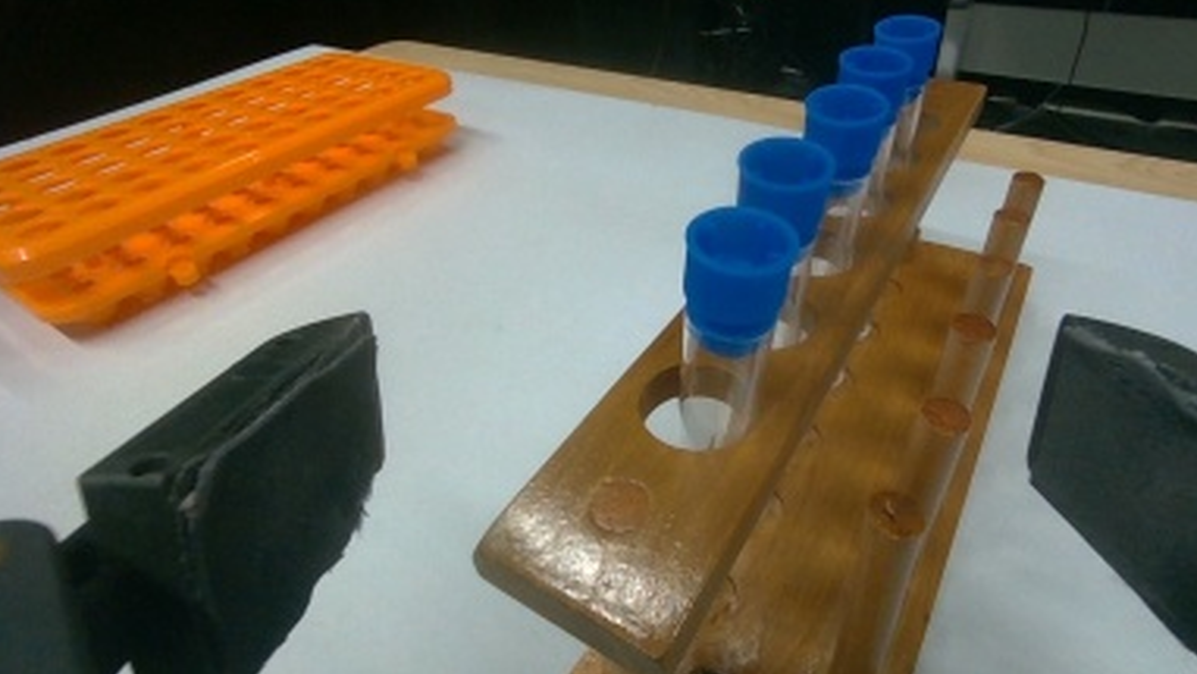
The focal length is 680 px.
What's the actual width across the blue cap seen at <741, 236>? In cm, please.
1.4 cm
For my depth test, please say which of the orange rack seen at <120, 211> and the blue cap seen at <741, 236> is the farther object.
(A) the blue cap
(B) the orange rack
(B)
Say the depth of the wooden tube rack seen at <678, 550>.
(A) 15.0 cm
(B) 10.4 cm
(B)
